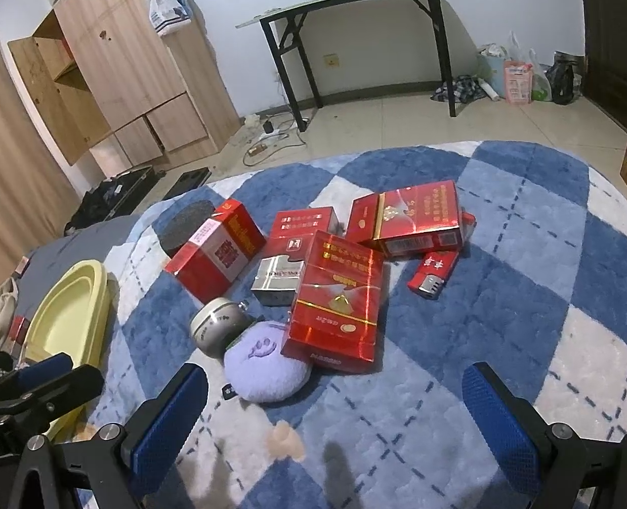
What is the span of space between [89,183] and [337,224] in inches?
99.89

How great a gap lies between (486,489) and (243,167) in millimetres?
1628

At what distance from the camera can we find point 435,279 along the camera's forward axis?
211 mm

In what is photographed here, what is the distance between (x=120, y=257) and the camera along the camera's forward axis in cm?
41.4

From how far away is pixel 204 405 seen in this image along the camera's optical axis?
3.99 inches

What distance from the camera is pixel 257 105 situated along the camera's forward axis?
78.95 inches

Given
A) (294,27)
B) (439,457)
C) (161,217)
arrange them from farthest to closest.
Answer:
1. (294,27)
2. (161,217)
3. (439,457)

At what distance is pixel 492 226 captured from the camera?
225 millimetres

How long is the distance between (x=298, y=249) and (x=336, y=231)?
1.65 inches

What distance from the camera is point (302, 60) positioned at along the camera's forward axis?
1677 mm

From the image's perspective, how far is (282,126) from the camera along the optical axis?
179.8 cm

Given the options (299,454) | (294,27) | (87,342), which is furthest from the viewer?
(294,27)

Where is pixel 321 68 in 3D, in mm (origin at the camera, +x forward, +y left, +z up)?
(1735, -33, 1186)

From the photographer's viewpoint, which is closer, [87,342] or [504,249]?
[504,249]

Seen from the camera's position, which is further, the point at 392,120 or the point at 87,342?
the point at 392,120

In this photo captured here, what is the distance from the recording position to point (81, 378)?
0.12 metres

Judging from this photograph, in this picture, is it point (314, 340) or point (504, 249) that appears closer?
point (314, 340)

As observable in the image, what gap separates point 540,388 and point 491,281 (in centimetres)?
8.6

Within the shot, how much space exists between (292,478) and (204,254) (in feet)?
0.62

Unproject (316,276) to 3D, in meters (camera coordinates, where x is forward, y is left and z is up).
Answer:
(0.208, -0.002, -0.014)

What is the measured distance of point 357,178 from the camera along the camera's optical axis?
325 millimetres

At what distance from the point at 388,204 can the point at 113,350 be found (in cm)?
33.6

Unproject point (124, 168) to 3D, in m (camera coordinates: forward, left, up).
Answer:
(2.032, 1.463, 0.683)
